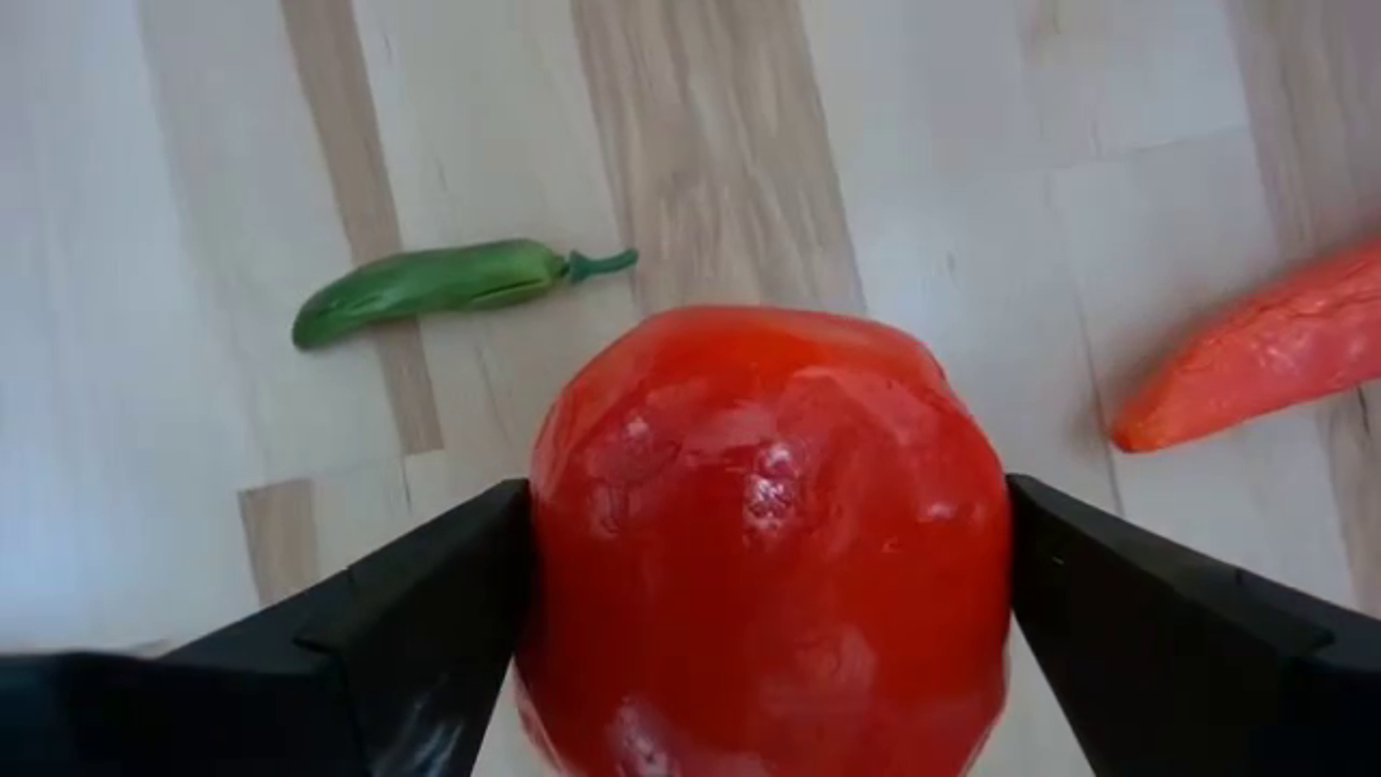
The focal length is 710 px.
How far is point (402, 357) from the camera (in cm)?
13.1
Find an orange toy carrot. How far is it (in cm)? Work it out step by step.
Position in the image: (1287, 352)
Opposite edges: (1234, 307), (1271, 411)
Size in the image = √((1271 − 1234)² + (411 − 307)²) = 110 px
Actual size ≈ 2.0 cm
Depth = focal length × actual size / size in the image = 710 × 2.0 / 110 = 12.9 cm
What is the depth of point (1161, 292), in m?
0.132
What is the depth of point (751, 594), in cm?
7.7
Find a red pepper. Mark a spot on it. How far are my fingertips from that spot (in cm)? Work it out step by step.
Where the fingertips would meet: at (767, 513), depth ≈ 10.9 cm
Red pepper: at (769, 629), depth ≈ 7.7 cm
Ahead = object depth − fingertip depth = 7.7 − 10.9 = -3.2 cm
Right of the fingertips ≈ -0.3 cm
Down from the fingertips ≈ 0.7 cm
Total distance = √(ahead² + right² + down²) = √((-3.2)² + (-0.3)² + 0.7²) = 3.3 cm
